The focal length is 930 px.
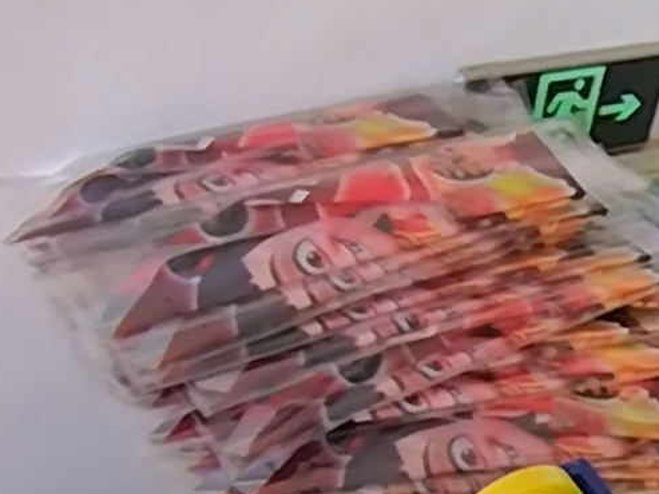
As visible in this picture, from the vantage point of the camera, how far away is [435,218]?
0.92 metres

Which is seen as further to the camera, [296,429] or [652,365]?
[652,365]

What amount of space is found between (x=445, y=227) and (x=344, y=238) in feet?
0.34

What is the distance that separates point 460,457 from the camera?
818 mm

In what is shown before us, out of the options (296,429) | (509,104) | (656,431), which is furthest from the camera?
(509,104)

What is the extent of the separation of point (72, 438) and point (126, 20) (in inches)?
18.86

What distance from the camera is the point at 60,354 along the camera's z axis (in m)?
1.07

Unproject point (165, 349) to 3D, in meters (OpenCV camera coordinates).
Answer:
(-0.144, 0.091, 0.839)

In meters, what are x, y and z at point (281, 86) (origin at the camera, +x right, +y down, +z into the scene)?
(-0.054, -0.187, 1.125)

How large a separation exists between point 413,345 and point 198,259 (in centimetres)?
21.6

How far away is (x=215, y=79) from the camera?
3.506 ft

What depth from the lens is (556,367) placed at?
2.903 ft

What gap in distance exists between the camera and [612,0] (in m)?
1.26

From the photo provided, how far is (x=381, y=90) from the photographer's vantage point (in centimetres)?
121.3

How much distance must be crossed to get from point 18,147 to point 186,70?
19.6 cm

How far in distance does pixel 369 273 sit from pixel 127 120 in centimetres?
35.3

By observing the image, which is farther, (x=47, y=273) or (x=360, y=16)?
(x=360, y=16)

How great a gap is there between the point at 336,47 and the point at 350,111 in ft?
0.39

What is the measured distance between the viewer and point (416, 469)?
0.81 meters

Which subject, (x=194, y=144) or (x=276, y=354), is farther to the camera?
(x=194, y=144)

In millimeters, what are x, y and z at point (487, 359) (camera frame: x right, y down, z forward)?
(150, 107, 874)

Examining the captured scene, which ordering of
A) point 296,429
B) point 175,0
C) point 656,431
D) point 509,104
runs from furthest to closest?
1. point 509,104
2. point 175,0
3. point 656,431
4. point 296,429

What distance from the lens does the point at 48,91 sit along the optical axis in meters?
1.01
